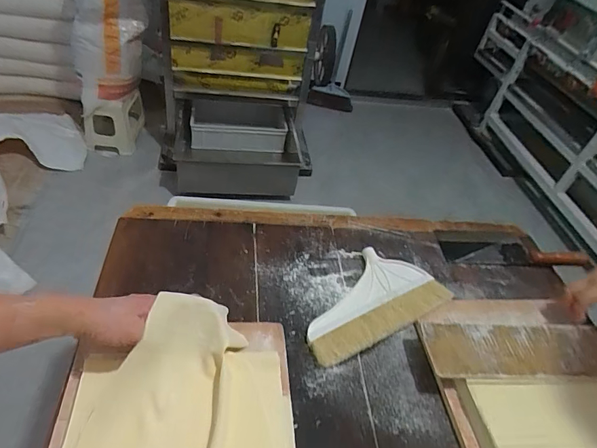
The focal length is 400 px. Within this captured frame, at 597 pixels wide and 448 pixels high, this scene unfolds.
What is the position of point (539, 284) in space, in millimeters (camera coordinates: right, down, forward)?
(474, 120, 834)

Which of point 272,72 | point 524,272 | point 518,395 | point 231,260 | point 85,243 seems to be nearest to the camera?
point 518,395

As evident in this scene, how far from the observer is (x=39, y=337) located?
445 mm

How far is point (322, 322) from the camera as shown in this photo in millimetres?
659

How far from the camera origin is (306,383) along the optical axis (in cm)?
59.9

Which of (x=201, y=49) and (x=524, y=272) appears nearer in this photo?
(x=524, y=272)

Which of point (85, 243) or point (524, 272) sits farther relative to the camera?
point (85, 243)

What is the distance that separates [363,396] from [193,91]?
5.703 ft

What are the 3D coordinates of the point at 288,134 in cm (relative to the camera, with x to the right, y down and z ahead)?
(-5.7, -48.8, 220.0)

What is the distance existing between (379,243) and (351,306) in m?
0.202

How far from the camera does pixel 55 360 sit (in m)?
1.286

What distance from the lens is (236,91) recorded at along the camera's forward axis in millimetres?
1998

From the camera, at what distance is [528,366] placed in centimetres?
63.5

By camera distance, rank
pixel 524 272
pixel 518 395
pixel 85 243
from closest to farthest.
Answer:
pixel 518 395
pixel 524 272
pixel 85 243

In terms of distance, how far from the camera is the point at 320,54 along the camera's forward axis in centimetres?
230.7

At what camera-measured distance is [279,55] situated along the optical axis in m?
1.946

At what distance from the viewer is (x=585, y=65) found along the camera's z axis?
2331 millimetres

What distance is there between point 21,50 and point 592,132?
310.7 cm

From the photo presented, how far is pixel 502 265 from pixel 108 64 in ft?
6.032

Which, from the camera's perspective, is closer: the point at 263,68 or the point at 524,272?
the point at 524,272

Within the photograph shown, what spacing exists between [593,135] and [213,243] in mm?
2232

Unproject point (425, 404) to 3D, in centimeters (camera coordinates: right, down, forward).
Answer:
(18.5, 26.6, 61.2)

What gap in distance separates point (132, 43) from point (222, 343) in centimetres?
176.8
